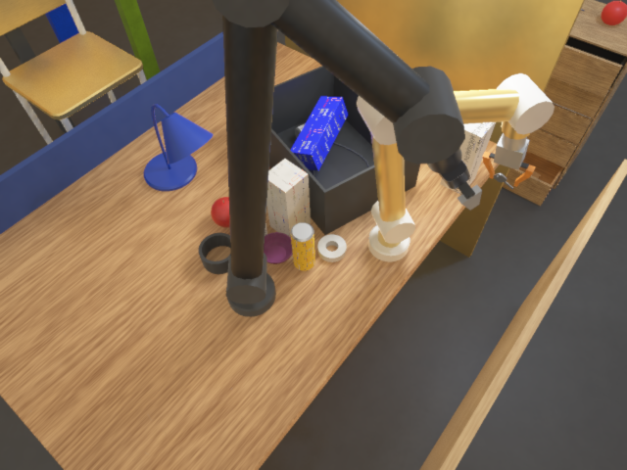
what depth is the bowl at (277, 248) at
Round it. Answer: Approximately 1.22 m.
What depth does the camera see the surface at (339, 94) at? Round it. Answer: Approximately 1.45 m.
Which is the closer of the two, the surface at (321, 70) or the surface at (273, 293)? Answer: The surface at (273, 293).
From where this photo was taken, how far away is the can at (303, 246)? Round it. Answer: Approximately 1.09 m.
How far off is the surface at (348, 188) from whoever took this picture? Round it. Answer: Approximately 1.15 m.
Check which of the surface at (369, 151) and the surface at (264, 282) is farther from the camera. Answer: The surface at (369, 151).
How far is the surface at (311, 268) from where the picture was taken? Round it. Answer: Approximately 1.18 m.
